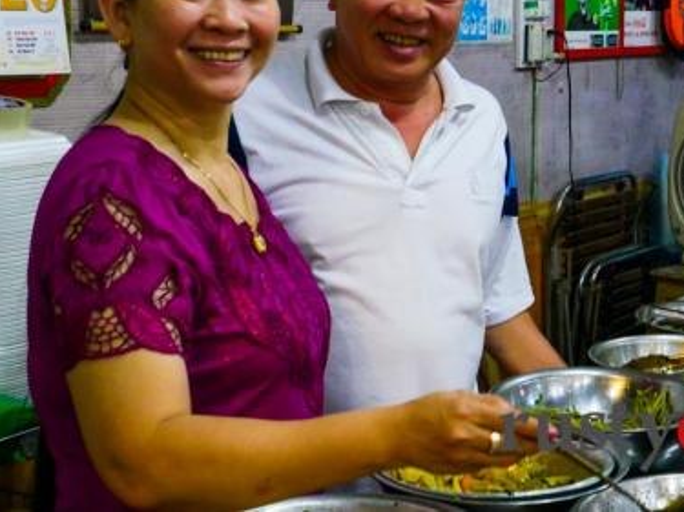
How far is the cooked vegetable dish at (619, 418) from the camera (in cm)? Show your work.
Edge pixels: (523, 411), (671, 407)
True span ~ 25.6 cm
Apparent span = sqrt((671 - 523)**2 + (411 - 407)**2) = 148 px
Focal length ~ 1150 px
Depth = focal length * true span / apparent span = 1150 * 25.6 / 148 = 198.9 cm
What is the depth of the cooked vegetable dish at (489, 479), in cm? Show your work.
Edge pixels: (386, 473), (590, 476)
True span ~ 29.3 cm
Apparent span = sqrt((590 - 386)**2 + (476 - 473)**2) = 204 px
Depth = focal length * true span / apparent span = 1150 * 29.3 / 204 = 165.2 cm
